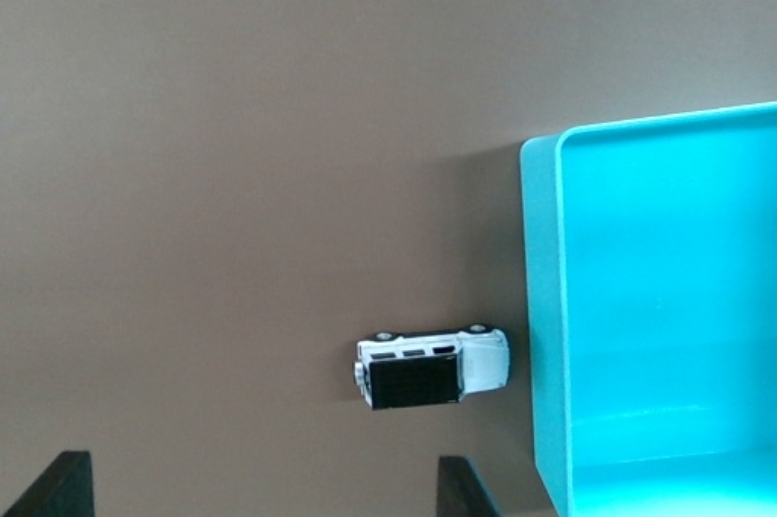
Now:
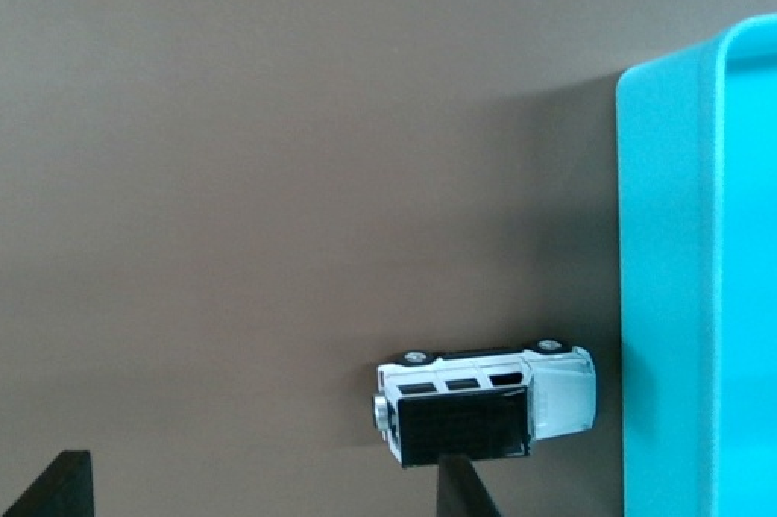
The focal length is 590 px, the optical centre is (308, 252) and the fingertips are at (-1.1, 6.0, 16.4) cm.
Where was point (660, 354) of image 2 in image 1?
[546, 336]
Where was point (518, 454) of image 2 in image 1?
[451, 401]
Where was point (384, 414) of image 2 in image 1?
[361, 374]
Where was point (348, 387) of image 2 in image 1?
[336, 357]
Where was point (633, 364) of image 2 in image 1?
[535, 342]
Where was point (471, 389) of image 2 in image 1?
[419, 356]
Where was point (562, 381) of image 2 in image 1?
[483, 352]
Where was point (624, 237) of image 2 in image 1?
[527, 253]
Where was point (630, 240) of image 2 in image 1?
[530, 255]
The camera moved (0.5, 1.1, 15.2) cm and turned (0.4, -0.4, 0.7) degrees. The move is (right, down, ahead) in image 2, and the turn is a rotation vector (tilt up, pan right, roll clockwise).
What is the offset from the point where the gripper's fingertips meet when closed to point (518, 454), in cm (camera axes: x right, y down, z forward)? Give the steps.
Same point in image 1: (451, 401)
Lens distortion: small
Corrected for the turn = (451, 401) rotated by (-0.4, 0.4, -0.7) degrees = (457, 404)
Disparity in x = 457 - 518 = -61 px
Pixels from centre = 457 - 308 = 149 px
Depth = (focal length * move right - pixels from centre * move ahead) / disparity = (590 * 0.5 - 149 * 15.2) / (-61) = (295 - 2264.8) / (-61) = -1969.8 / (-61) = 32.3 cm
Right of the camera = (x - centre x) * depth / focal length = (518 - 308) * 32.3 / 590 = 11.5 cm
Down from the camera = (y - centre y) * depth / focal length = (454 - 252) * 32.3 / 590 = 11.1 cm
Offset = (right, down, depth) - fingertips = (11.5, 11.1, 32.3) - (-1.1, 6.0, 16.4) = (12.6, 5.1, 15.9) cm
Between the fingers? no
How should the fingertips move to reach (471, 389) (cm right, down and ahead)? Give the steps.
Same point in image 1: (419, 356)
Lens distortion: small
Corrected for the turn = (419, 356) rotated by (-0.4, 0.4, -0.7) degrees = (425, 359)
Disparity in x = 425 - 471 = -46 px
Pixels from centre = 425 - 308 = 117 px
Depth = (focal length * move right - pixels from centre * move ahead) / disparity = (590 * 0.5 - 117 * 15.2) / (-46) = (295 - 1778.4) / (-46) = -1483.4 / (-46) = 32.2 cm
Right of the camera = (x - centre x) * depth / focal length = (471 - 308) * 32.2 / 590 = 8.9 cm
Down from the camera = (y - centre y) * depth / focal length = (389 - 252) * 32.2 / 590 = 7.5 cm
Offset = (right, down, depth) - fingertips = (8.9, 7.5, 32.2) - (-1.1, 6.0, 16.4) = (10.0, 1.5, 15.8) cm
Between the fingers? no
